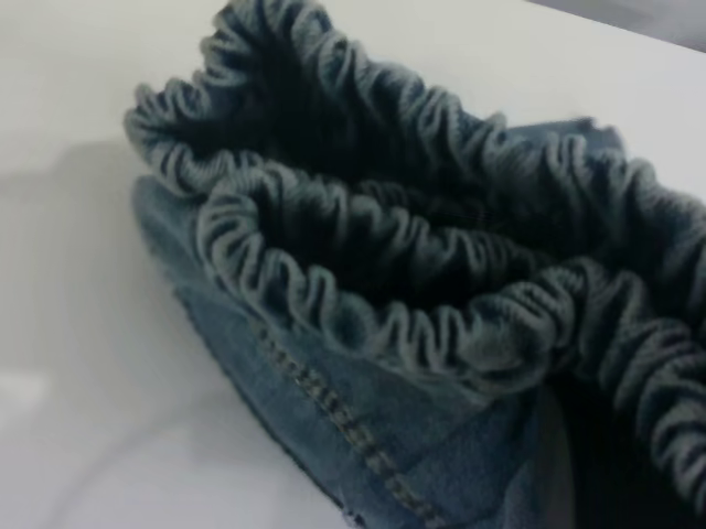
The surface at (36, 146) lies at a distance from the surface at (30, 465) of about 0.145 m.
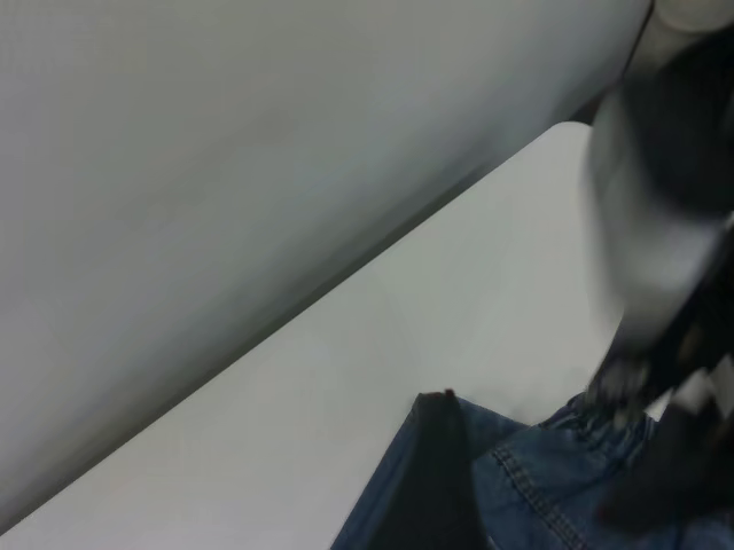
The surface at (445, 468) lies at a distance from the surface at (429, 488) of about 0.006 m.
